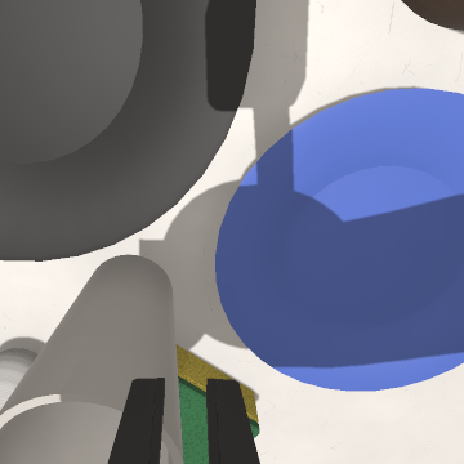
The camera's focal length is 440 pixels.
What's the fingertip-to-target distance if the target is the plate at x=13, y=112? 0.148 meters
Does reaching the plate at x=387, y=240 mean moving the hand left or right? right
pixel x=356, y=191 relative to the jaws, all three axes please right by 0.080 meters, then up by 0.017 meters, then forward by 0.110 meters
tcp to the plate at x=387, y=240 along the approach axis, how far 0.110 meters
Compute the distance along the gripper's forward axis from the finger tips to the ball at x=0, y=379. 0.085 meters
